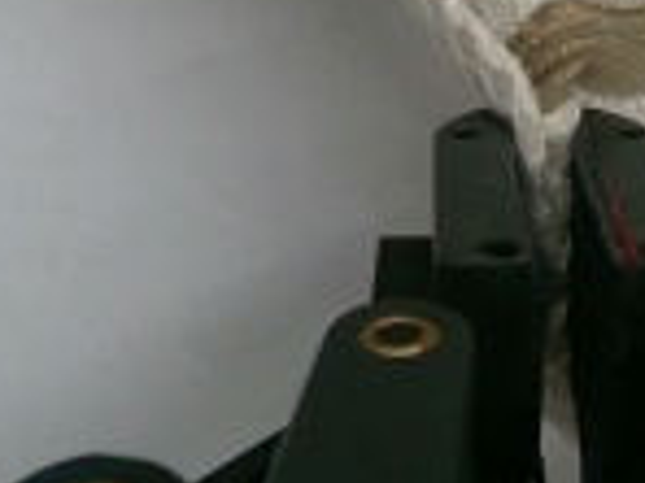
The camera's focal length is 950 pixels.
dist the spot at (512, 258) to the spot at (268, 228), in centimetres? 7.5 cm.
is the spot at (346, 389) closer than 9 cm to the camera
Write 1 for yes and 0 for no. 1
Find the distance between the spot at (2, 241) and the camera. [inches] 5.6 in.
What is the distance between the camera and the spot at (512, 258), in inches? 3.1 in.
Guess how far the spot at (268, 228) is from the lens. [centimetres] 14.9 cm.
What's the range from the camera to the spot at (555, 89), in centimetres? 10.5 cm.
